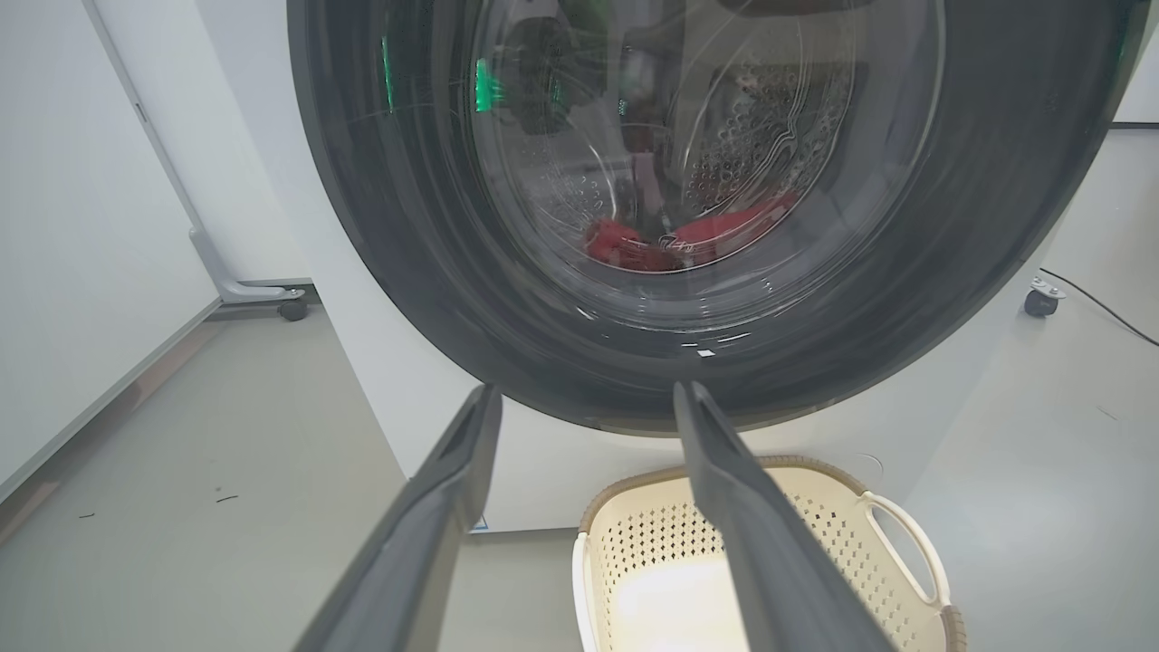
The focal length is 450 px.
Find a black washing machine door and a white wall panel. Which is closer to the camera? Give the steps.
Black washing machine door: at (407, 227), depth ≈ 27.8 cm
White wall panel: at (82, 227), depth ≈ 71.1 cm
Comparison: 27.8 < 71.1
Answer: black washing machine door
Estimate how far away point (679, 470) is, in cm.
42.1
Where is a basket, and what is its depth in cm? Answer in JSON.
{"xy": [815, 464], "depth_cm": 42.2}
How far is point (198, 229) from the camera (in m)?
0.916
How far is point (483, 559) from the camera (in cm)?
49.7
